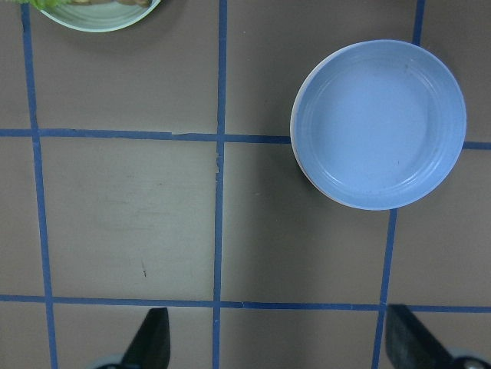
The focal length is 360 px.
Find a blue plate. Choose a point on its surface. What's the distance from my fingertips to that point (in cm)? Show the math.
Where the fingertips would meet: pixel (275, 313), depth ≈ 16.0 cm
Blue plate: pixel (377, 127), depth ≈ 46.1 cm
Ahead = object depth - fingertip depth = 46.1 - 16.0 = 30.1 cm
Right of the fingertips ≈ 15.6 cm
Down from the fingertips ≈ -13.3 cm
Straight-line distance = √(ahead² + right² + down²) = √(30.1² + 15.6² + (-13.3)²) = 36.4 cm
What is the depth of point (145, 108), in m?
0.458
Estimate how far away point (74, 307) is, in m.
0.514
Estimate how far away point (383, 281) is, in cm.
51.3
